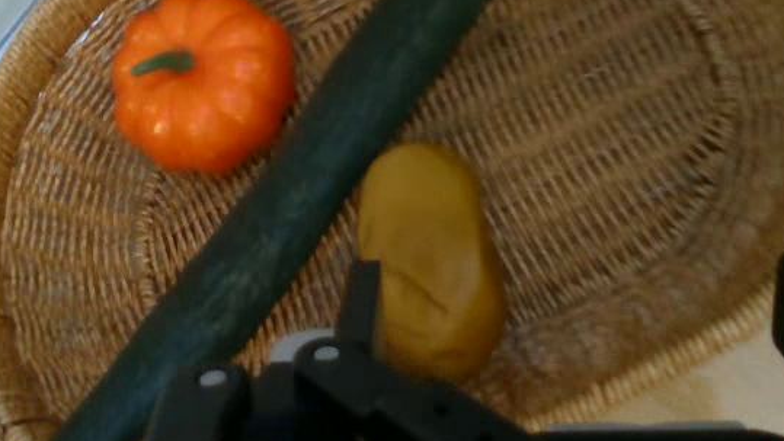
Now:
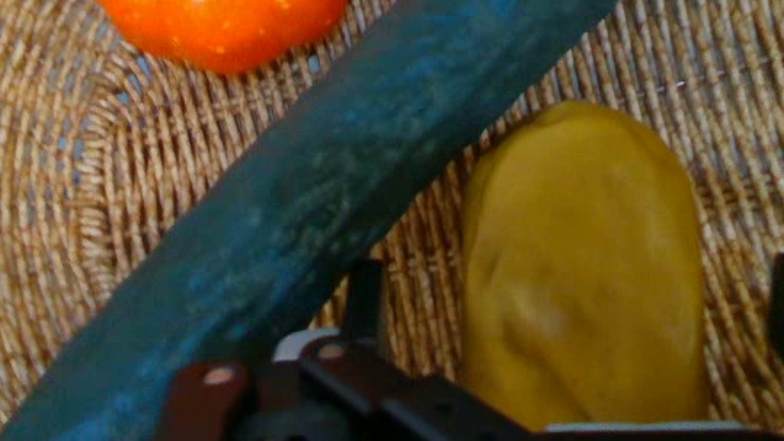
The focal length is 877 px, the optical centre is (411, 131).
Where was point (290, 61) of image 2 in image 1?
[255, 163]
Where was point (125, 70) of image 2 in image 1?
[155, 190]
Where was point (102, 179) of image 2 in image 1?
[149, 259]
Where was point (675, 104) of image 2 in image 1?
[483, 140]
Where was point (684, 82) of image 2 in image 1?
[485, 128]
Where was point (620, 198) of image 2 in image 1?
[432, 182]
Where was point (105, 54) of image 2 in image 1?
[141, 183]
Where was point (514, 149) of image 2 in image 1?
[375, 170]
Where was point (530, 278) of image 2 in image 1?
[391, 232]
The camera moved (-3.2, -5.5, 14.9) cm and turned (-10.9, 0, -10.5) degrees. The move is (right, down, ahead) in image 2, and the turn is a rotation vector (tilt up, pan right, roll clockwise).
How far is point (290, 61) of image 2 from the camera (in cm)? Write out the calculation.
In image 1: (255, 163)
Lens distortion: small
With the camera's turn undone = (255, 163) rotated by (10.9, 0, 10.5) degrees = (265, -34)
Parallax in y = -34 - 61 = -95 px
Pixels from centre = -34 - 131 = -165 px
Depth = (focal length * move down - pixels from centre * move ahead) / parallax = (877 * (-5.5) - (-165) * 14.9) / (-95) = (-4823.5 - (-2458.5)) / (-95) = -2365 / (-95) = 24.9 cm
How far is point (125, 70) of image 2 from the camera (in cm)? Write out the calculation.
In image 1: (155, 190)
Lens distortion: small
With the camera's turn undone = (155, 190) rotated by (10.9, 0, 10.5) degrees = (161, -25)
Parallax in y = -25 - 70 = -95 px
Pixels from centre = -25 - 131 = -156 px
Depth = (focal length * move down - pixels from centre * move ahead) / parallax = (877 * (-5.5) - (-156) * 14.9) / (-95) = (-4823.5 - (-2324.4)) / (-95) = -2499.1 / (-95) = 26.3 cm
